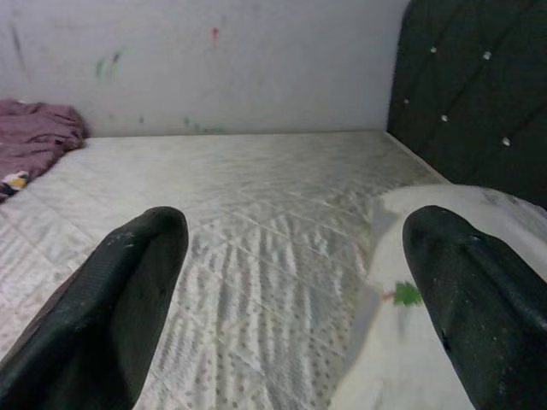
- farther item, the surface at 391,226 vs the surface at 113,63: surface at 113,63
- farther item, the surface at 447,174 vs the surface at 292,213: surface at 447,174
- farther item, the surface at 108,315 vs the surface at 425,372: surface at 425,372
- estimated depth of the surface at 211,26 (inches): 50.2
